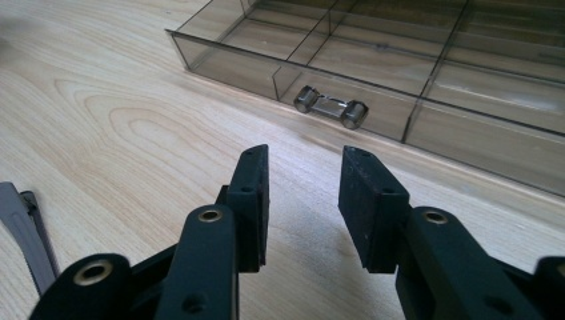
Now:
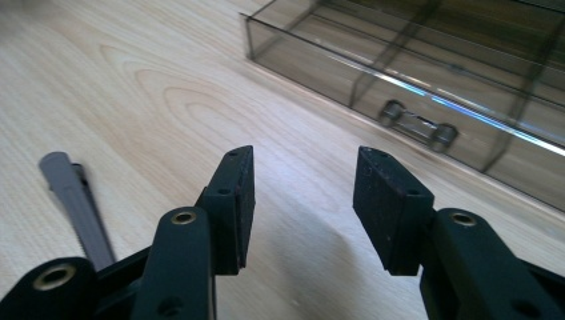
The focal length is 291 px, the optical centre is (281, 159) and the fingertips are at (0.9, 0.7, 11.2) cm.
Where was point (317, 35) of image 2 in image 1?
[253, 37]
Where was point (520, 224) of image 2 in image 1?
[436, 186]
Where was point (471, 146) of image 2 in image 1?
[388, 118]
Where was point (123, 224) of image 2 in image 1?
[67, 239]
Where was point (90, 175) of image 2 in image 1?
[40, 200]
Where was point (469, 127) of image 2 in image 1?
[383, 101]
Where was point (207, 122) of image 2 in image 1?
[147, 135]
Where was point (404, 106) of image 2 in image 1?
[316, 90]
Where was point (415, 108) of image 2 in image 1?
[329, 91]
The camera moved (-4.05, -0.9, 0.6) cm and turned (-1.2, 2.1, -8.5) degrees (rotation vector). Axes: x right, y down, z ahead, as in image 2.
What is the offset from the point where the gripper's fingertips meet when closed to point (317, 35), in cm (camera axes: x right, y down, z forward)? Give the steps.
Same point in image 1: (253, 37)
Lens distortion: small
With the camera's turn undone = (253, 37) rotated by (1.2, -2.1, 8.5) degrees = (261, 26)
Shift in x = 261 - 317 = -56 px
Pixels from centre = 261 - 281 = -20 px
Depth = (focal length * move right - pixels from centre * move ahead) / shift = (291 * (-4.05) - (-20) * 0.6) / (-56) = (-1178.55 - (-12)) / (-56) = -1166.55 / (-56) = 20.8 cm
Right of the camera = (x - centre x) * depth / focal length = (317 - 281) * 20.8 / 291 = 2.6 cm
Down from the camera = (y - centre y) * depth / focal length = (35 - 159) * 20.8 / 291 = -8.9 cm
From the fingertips = (right, down, depth) - fingertips = (2.6, -8.9, 20.8) - (0.9, 0.7, 11.2) = (1.7, -9.6, 9.6) cm
Would the fingertips close on that exact spot? no
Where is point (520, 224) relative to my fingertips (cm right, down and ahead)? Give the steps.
Same point in image 1: (436, 186)
Lens distortion: small
With the camera's turn undone = (436, 186) rotated by (1.2, -2.1, 8.5) degrees = (417, 201)
Shift in x = 417 - 520 = -103 px
Pixels from centre = 417 - 281 = 136 px
Depth = (focal length * move right - pixels from centre * move ahead) / shift = (291 * (-4.05) - 136 * 0.6) / (-103) = (-1178.55 - 81.6) / (-103) = -1260.15 / (-103) = 12.2 cm
Right of the camera = (x - centre x) * depth / focal length = (520 - 281) * 12.2 / 291 = 10.0 cm
Down from the camera = (y - centre y) * depth / focal length = (224 - 159) * 12.2 / 291 = 2.7 cm
From the fingertips = (right, down, depth) - fingertips = (10.0, 2.7, 12.2) - (0.9, 0.7, 11.2) = (9.1, 2.0, 1.0) cm
Would the fingertips close on that exact spot? no
